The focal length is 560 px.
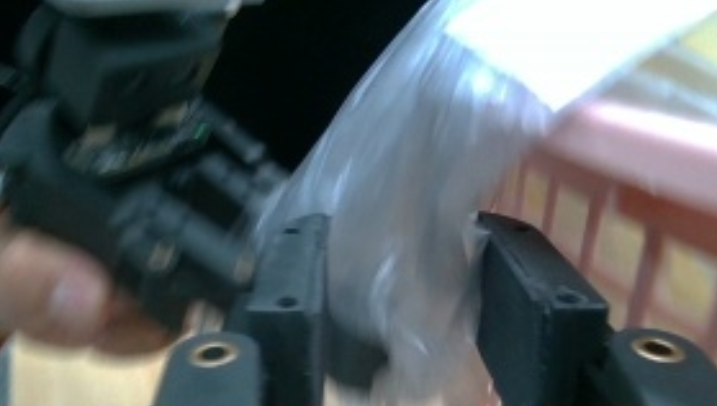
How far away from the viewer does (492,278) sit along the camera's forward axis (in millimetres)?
91

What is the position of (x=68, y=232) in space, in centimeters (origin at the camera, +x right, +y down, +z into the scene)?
(-9.5, 1.0, 18.2)

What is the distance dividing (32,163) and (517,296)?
152 mm

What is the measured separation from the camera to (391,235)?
0.326 ft

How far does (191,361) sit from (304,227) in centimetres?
3.6

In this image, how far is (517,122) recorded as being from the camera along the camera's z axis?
88mm

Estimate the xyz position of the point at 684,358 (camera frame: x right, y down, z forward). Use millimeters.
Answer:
(39, 19, 67)

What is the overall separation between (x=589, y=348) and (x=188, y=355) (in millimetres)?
50

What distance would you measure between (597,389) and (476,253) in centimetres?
3.1

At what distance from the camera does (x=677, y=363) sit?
0.07 metres

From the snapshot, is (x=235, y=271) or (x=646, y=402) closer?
(x=646, y=402)

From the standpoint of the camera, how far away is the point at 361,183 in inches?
4.06

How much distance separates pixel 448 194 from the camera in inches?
3.72

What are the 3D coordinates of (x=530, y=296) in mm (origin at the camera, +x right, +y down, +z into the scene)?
(23, 13, 76)

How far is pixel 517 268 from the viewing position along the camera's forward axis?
8.3cm

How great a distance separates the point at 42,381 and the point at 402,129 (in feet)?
1.17

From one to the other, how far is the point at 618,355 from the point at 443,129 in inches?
1.76

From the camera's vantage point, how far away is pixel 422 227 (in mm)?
97

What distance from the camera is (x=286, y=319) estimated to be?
0.07 m
